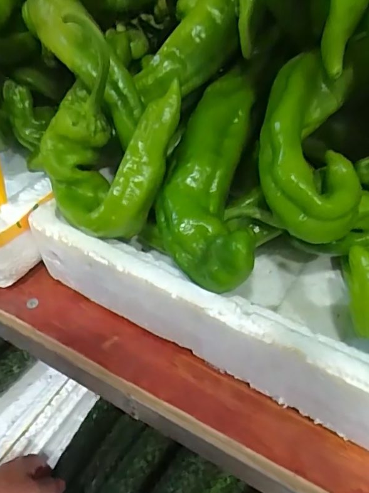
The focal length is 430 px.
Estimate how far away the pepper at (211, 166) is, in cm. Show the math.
Endpoints: (225, 73), (224, 292)
Actual span ≈ 11.8 cm
Apparent span = sqrt((225 - 224)^2 + (292 - 73)^2) = 219 px
Distance from the camera = focal length * actual span / apparent span = 430 * 11.8 / 219 = 23.2 cm
